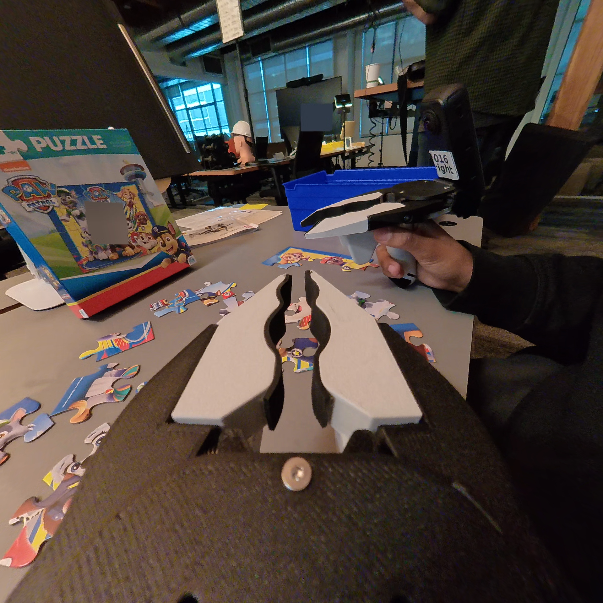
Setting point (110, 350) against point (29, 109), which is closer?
point (110, 350)

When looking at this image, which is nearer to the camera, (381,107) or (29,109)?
(29,109)

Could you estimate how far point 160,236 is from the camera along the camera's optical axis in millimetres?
399

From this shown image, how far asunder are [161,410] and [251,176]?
121.21 inches

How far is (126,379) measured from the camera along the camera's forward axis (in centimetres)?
24.2

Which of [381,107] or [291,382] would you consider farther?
[381,107]

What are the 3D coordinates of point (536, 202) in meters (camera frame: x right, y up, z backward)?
(1.902, 0.803, -2.044)

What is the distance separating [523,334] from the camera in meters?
0.285

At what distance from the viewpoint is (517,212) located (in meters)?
2.145

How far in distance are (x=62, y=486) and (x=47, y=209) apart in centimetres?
29.9

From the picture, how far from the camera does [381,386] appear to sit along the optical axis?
7.2cm

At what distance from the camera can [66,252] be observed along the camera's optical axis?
307 millimetres

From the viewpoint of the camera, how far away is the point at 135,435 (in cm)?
6.0

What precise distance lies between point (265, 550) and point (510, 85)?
4.585 ft

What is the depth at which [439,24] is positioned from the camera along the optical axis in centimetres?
89.0

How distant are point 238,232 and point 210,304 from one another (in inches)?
12.64

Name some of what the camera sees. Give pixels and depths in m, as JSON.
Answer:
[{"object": "blue bin", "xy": [326, 192], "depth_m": 0.498}, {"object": "sleeve", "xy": [522, 293], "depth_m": 0.265}, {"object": "star", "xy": [298, 354], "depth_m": 0.252}]

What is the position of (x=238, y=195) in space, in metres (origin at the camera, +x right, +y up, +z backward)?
(-0.714, 1.205, -2.868)
